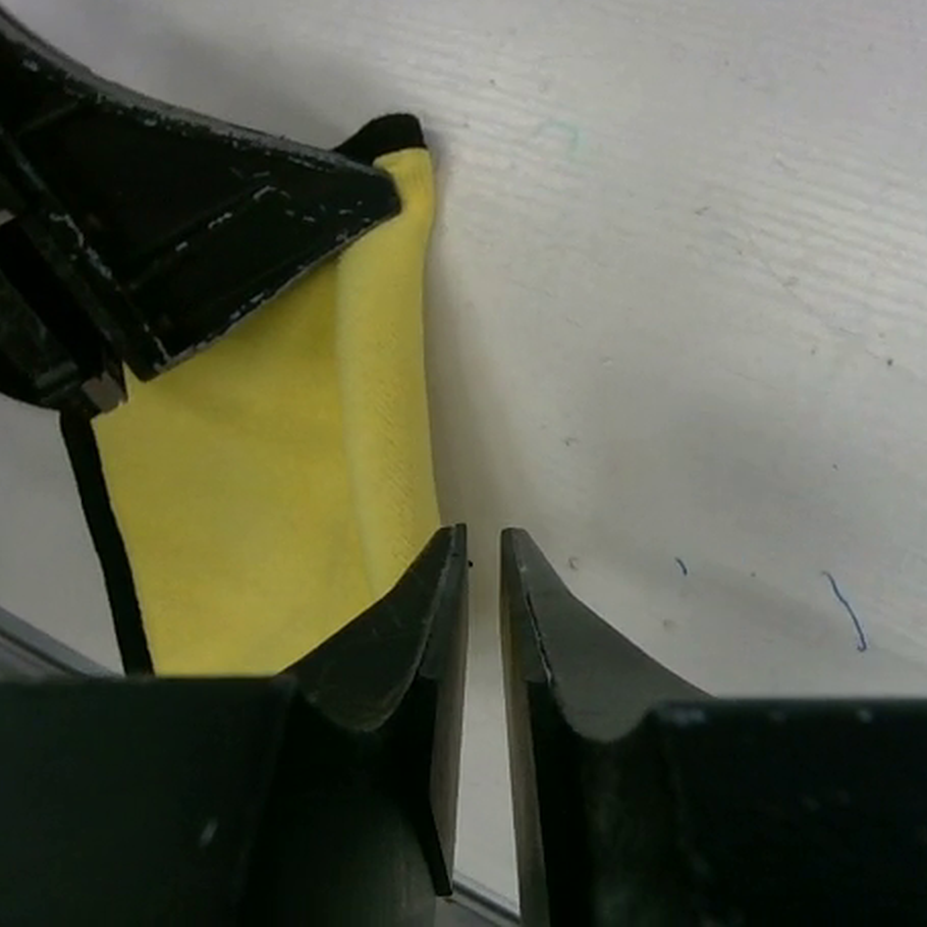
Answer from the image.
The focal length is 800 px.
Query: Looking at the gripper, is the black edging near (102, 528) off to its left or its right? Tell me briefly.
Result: Left for the black edging near (102, 528).
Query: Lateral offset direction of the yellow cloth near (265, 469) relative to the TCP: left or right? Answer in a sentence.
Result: I'd say left.
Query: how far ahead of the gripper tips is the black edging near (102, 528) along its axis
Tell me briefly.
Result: About 7.4 cm.
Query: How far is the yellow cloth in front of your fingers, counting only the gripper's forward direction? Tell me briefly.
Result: Around 7.7 cm forward.
